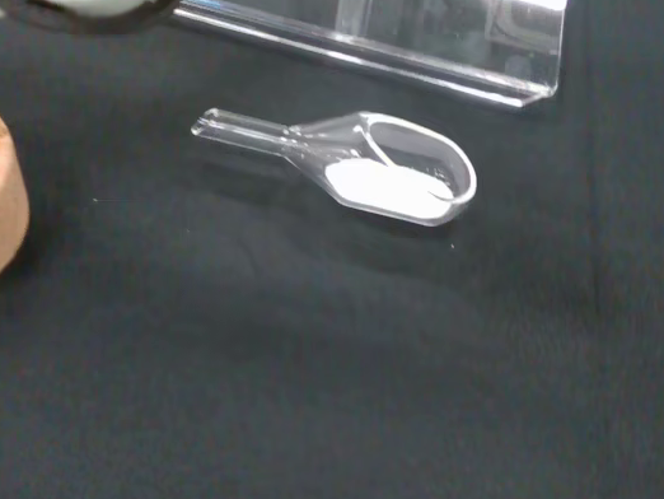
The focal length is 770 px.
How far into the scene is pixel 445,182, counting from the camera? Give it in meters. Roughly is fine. 0.28 m
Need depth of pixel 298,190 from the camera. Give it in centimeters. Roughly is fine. 29 cm
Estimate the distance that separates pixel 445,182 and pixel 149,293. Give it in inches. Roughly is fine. 4 in
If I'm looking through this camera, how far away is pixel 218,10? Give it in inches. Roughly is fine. 14 in
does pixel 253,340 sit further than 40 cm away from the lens no
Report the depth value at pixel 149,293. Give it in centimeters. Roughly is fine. 25 cm
